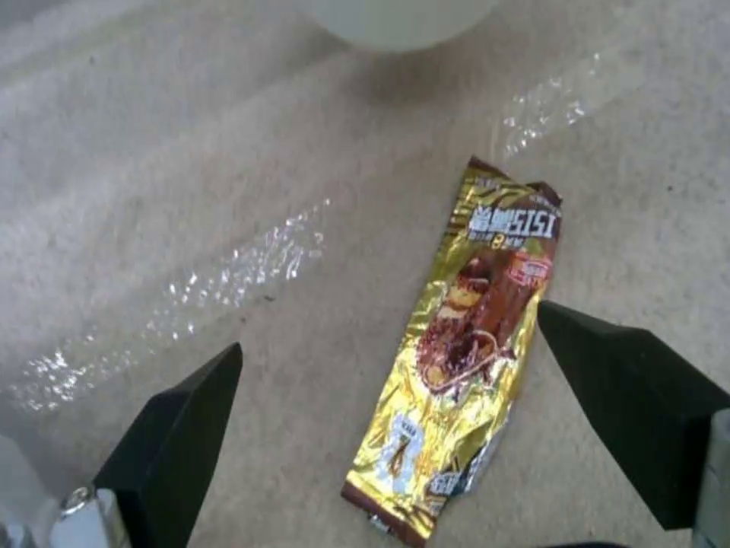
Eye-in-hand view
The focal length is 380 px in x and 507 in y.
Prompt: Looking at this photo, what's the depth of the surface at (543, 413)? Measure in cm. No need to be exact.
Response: 23 cm

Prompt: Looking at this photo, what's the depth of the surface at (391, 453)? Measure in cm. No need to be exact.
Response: 22 cm

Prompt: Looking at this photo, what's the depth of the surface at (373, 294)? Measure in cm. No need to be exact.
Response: 28 cm

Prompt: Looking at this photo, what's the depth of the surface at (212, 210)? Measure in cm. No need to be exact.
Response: 33 cm

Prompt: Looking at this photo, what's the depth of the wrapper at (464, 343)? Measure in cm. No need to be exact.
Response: 24 cm

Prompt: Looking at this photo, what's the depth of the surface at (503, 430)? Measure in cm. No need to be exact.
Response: 22 cm

